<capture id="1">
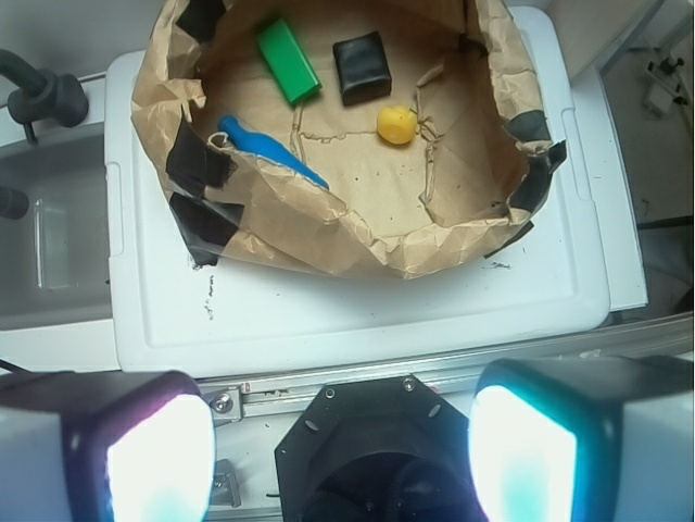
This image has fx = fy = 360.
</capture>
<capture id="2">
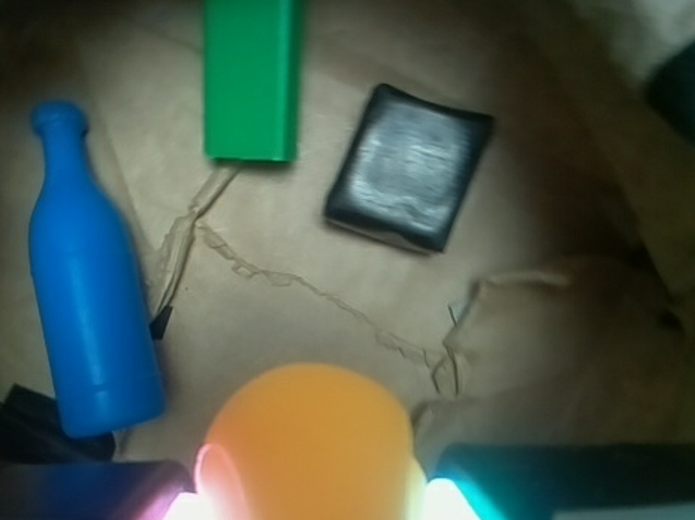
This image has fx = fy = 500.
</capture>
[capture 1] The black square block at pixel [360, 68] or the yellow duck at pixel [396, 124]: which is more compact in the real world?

The yellow duck.

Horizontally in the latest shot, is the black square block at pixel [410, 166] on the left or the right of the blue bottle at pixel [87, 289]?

Right.

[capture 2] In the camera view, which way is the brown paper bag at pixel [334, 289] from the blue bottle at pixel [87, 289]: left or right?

Right.

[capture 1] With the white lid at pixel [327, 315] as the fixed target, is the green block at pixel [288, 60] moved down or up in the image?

Down.

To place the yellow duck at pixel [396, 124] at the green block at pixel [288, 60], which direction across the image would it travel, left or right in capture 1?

Left.

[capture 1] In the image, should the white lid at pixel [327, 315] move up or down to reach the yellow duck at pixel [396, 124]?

Up.

